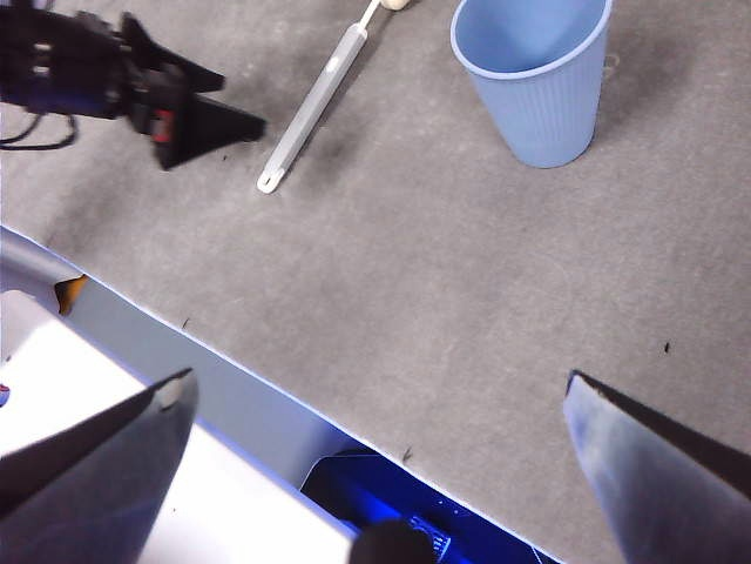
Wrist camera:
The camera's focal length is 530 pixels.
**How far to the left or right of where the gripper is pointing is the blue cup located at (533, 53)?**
Right 9.7 cm.

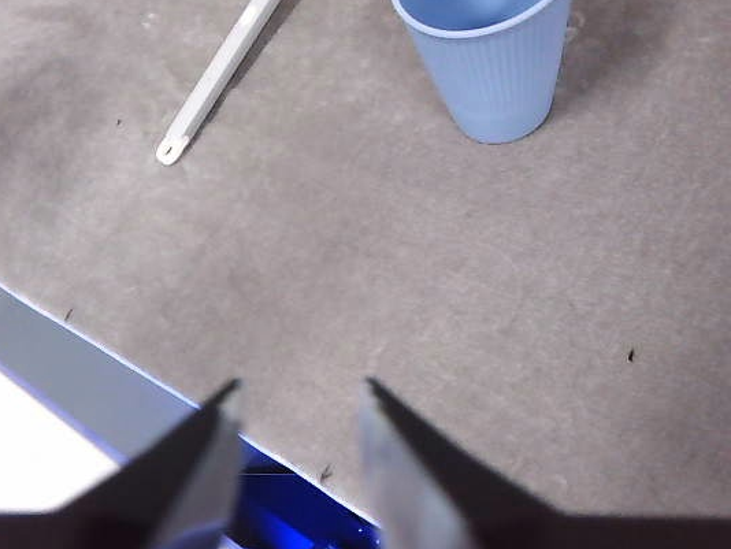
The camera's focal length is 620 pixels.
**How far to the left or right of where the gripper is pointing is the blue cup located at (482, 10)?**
Right 10.0 cm.

